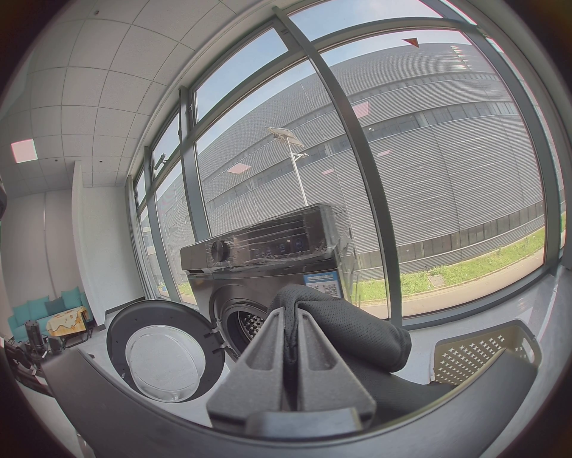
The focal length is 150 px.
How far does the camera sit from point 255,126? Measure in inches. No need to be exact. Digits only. 42
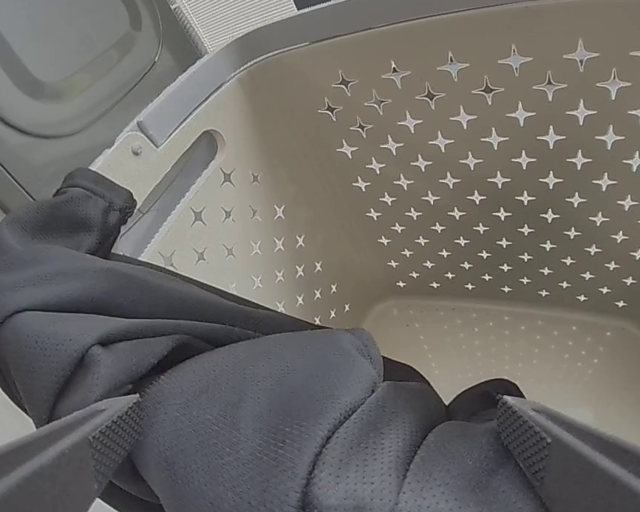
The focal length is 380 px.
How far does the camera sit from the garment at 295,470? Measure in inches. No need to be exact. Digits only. 3
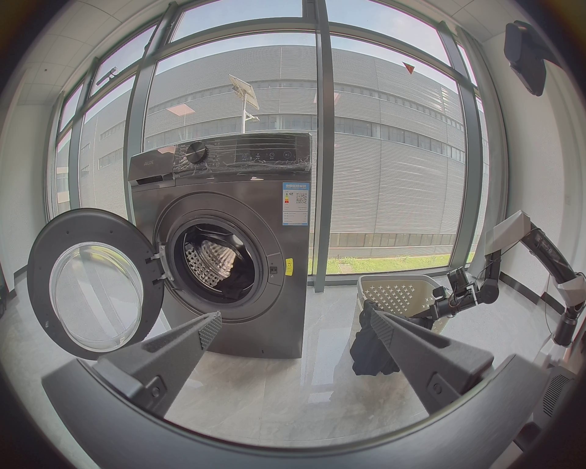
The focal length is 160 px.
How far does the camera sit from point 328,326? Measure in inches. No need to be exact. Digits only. 31
